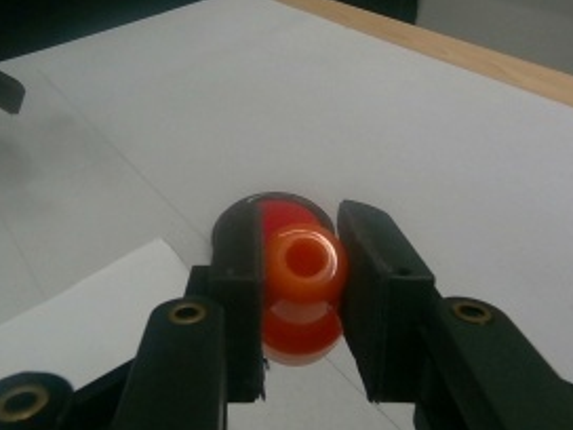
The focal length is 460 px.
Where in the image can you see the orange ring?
(304, 268)

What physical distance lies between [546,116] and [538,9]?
52.88 inches

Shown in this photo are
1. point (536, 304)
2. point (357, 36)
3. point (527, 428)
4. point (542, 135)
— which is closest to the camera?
point (527, 428)

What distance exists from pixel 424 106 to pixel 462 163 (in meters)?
0.079

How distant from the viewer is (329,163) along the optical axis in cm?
32.6

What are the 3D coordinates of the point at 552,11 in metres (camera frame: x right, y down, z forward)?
(0.801, -0.614, 1.420)

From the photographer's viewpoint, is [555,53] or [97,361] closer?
[97,361]

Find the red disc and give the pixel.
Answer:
[279,213]

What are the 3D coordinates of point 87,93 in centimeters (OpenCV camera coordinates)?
(-18.4, -11.2, 41.2)

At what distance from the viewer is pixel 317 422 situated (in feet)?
0.632

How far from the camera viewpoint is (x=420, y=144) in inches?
13.38

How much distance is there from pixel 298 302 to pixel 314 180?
228mm

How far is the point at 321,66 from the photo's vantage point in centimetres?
43.9

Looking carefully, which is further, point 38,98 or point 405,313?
point 38,98

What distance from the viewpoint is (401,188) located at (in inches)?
11.93

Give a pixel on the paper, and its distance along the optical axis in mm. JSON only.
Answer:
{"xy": [76, 331], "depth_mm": 226}

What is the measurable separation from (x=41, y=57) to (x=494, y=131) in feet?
1.460

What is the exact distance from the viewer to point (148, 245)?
0.877ft

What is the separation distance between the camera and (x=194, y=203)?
0.976 ft

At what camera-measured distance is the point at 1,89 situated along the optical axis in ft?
1.018
